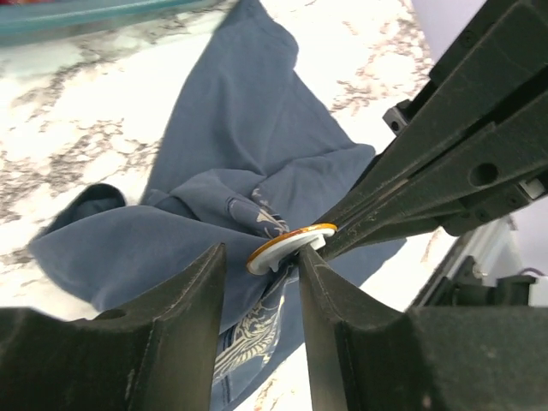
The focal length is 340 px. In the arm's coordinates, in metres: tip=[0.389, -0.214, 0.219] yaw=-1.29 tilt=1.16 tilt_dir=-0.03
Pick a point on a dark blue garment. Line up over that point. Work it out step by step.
Dark blue garment: at (255, 160)
Where the gripper would land: (262, 251)
Error right in the image ≈ 0.108 m, after correcting for the viewing angle (in raw pixels, the point is left of the landing spot)
Error up in the image ≈ 0.117 m
Image right, in the arm's axes = (cos(yaw), sin(yaw)) = (cos(-1.29), sin(-1.29)) = (0.277, -0.961)
Image up, in the arm's axes = (-sin(yaw), cos(yaw)) = (0.961, 0.277)
Move = error right · image right + error up · image up = 0.108 · (0.277, -0.961) + 0.117 · (0.961, 0.277) = (0.142, -0.071) m
Goal = tip + move = (0.389, -0.214) + (0.142, -0.071) = (0.531, -0.285) m
Distance to move = √(0.142² + (-0.071)²) = 0.159 m
Lined up before moving (within 0.02 m)? 0.159 ≥ 0.02, so no
